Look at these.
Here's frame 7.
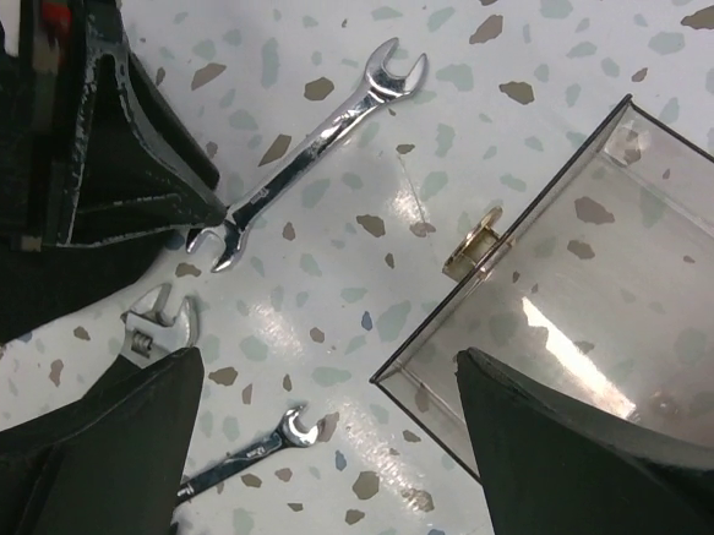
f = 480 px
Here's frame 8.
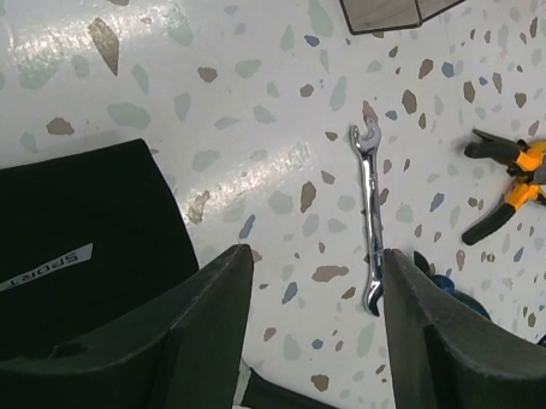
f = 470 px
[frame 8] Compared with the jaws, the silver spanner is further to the right in the image.
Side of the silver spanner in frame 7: left.
